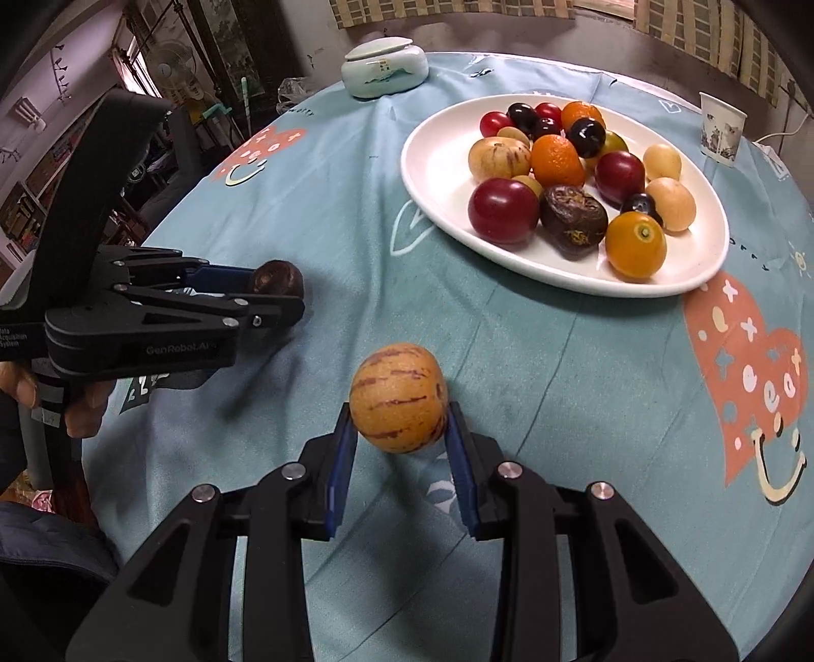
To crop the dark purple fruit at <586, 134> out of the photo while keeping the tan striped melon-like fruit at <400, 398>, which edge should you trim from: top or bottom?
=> top
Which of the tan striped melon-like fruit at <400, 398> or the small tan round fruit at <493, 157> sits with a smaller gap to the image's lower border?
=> the tan striped melon-like fruit
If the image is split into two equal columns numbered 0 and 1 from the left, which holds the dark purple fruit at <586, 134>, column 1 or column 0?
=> column 1
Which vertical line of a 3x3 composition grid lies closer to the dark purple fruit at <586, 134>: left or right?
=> right
